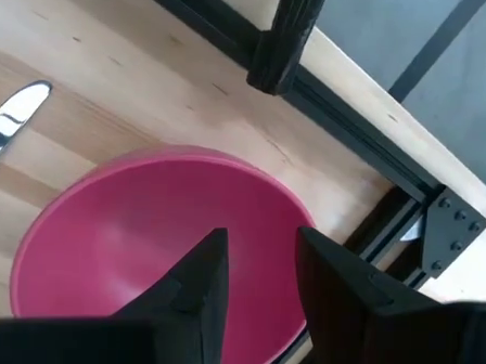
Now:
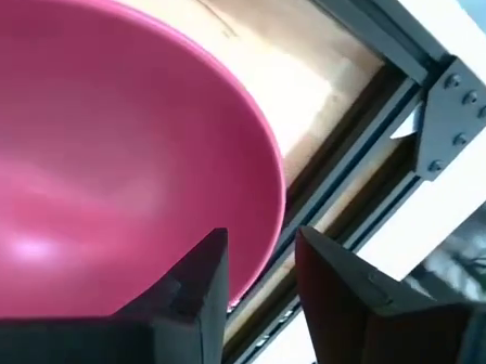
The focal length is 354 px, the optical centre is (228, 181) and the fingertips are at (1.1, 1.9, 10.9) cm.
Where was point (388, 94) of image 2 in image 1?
[398, 208]
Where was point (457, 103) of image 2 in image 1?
[450, 218]
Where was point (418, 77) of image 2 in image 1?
[418, 198]
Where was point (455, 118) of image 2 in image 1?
[450, 229]
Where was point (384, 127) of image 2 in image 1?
[395, 231]
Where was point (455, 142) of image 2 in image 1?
[452, 248]
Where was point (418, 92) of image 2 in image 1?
[419, 208]
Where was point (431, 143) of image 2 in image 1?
[432, 247]
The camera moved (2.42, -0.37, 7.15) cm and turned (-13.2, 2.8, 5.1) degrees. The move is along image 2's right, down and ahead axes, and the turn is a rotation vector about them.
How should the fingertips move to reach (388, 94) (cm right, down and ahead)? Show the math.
Same point in image 1: (398, 208)
Lens distortion: small, but the shift is too small to rely on once the turn is undone
Depth by eye: about 18.4 cm
Right of the camera = (x - centre x) * depth / focal length = (388 - 228) * 18.4 / 354 = 8.3 cm
Down from the camera = (y - centre y) * depth / focal length = (94 - 181) * 18.4 / 354 = -4.5 cm
Offset = (right, down, depth) - fingertips = (8.3, -4.5, 18.4) - (1.1, 1.9, 10.9) = (7.2, -6.4, 7.5) cm
Between the fingers? no
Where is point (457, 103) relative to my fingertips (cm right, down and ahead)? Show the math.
Same point in image 1: (450, 218)
Lens distortion: small
Corrected for the turn = (450, 218) rotated by (13.2, -2.8, -5.1) degrees = (427, 117)
Shift in x = 427 - 457 = -30 px
Pixels from centre = 427 - 228 = 199 px
Depth = (focal length * move right - pixels from centre * move ahead) / shift = (354 * 2.42 - 199 * 7.15) / (-30) = (856.68 - 1422.85) / (-30) = -566.17 / (-30) = 18.9 cm
Right of the camera: about 12.4 cm
Down from the camera: about -4.2 cm
Offset = (right, down, depth) - fingertips = (12.4, -4.2, 18.9) - (1.1, 1.9, 10.9) = (11.3, -6.1, 8.0) cm
Between the fingers? no
